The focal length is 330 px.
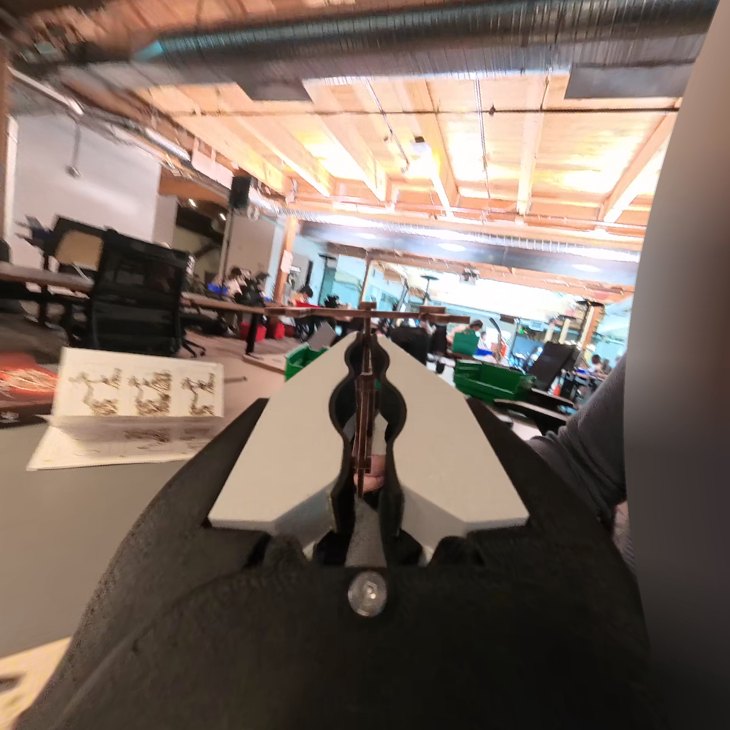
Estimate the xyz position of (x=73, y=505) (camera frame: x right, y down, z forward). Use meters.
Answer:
(-0.215, 0.104, 0.246)

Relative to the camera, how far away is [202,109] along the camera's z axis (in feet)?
15.61

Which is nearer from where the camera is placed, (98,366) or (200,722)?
(200,722)

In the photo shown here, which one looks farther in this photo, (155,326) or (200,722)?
(155,326)

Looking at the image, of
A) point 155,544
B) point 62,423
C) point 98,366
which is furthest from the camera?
point 98,366

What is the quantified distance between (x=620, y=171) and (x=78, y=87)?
7040 mm

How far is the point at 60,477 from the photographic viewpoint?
0.889 ft

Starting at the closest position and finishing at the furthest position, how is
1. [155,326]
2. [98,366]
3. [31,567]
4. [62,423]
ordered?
[31,567]
[62,423]
[98,366]
[155,326]

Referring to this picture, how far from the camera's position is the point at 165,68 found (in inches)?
119.02

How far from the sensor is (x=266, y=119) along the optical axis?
188.50 inches

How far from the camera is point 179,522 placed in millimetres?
64

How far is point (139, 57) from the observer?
3005 mm

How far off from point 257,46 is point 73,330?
8.016ft

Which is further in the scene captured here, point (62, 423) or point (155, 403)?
point (155, 403)

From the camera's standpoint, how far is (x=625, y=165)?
4.12m

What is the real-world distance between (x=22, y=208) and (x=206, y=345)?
11.698ft

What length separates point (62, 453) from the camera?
0.30 meters

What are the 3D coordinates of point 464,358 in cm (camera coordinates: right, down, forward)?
(124.6, -7.1, 405.9)

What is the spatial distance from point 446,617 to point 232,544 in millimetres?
39

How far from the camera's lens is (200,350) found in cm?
391.0

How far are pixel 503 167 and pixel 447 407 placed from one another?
5942mm

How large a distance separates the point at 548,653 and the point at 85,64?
5.19 meters

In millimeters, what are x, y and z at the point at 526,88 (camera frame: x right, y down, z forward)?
(1628, -2760, 3302)
